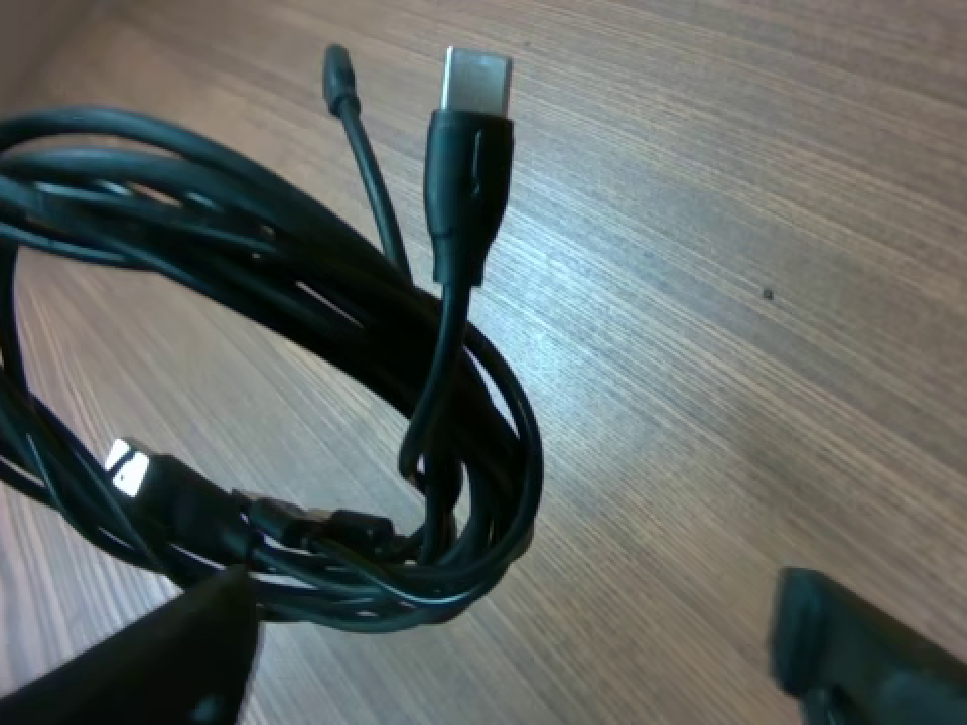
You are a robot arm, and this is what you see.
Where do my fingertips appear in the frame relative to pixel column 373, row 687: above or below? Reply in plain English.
The fingertips appear above pixel column 373, row 687 in the frame.
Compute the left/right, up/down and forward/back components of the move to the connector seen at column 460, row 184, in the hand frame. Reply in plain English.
1.0 cm to the left, 5.4 cm up and 3.1 cm forward, gripper frame.
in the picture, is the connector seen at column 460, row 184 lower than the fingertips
No.
